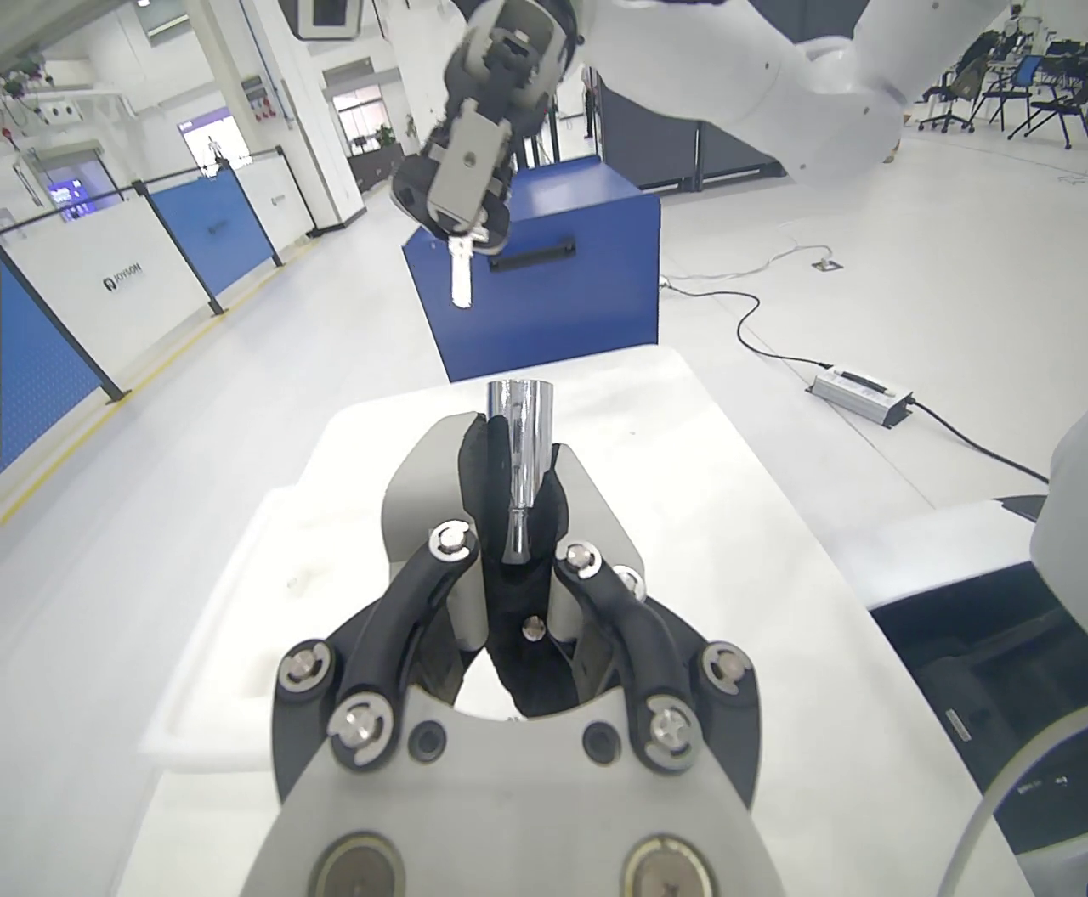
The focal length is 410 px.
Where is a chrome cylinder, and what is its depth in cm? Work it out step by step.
Location: (520, 425)
Edge pixels: (520, 378), (520, 562)
Size in the image = 562 - 378 = 184 px
Real size ~ 5.0 cm
Distance from the camera = focal length * real size / size in the image = 410 * 5.0 / 184 = 11.1 cm
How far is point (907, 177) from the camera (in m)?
3.00
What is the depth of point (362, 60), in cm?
521.0
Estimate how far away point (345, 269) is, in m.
3.96
